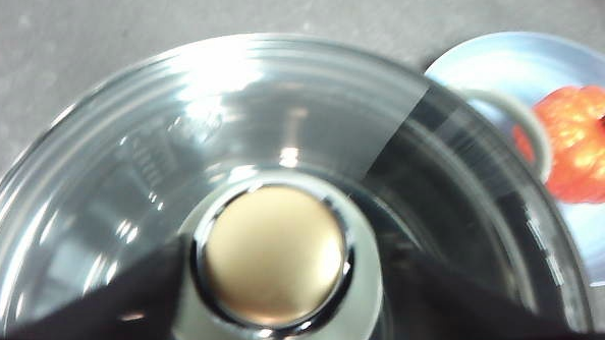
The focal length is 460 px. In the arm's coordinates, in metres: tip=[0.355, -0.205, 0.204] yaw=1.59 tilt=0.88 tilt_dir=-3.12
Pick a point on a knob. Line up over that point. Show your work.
Knob: pixel (273, 257)
Spot straight below the gripper: (286, 247)
Error right in the image ≈ -0.003 m
Error up in the image ≈ -0.005 m
Image right, in the arm's axes = (cos(yaw), sin(yaw)) = (cos(1.59), sin(1.59)) = (-0.019, 1.000)
Image up, in the arm's axes = (-sin(yaw), cos(yaw)) = (-1.000, -0.019)
Move = error right * image right + error up * image up = -0.003 * (-0.019, 1.000) + (-0.005) * (-1.000, -0.019) = (0.005, -0.003) m
Target = tip + move = (0.355, -0.205) + (0.005, -0.003) = (0.360, -0.208) m
Length of the move = sqrt(0.005^2 + (-0.003)^2) = 0.006 m
Already lined up (within 0.02 m)? 0.006 < 0.02, so yes
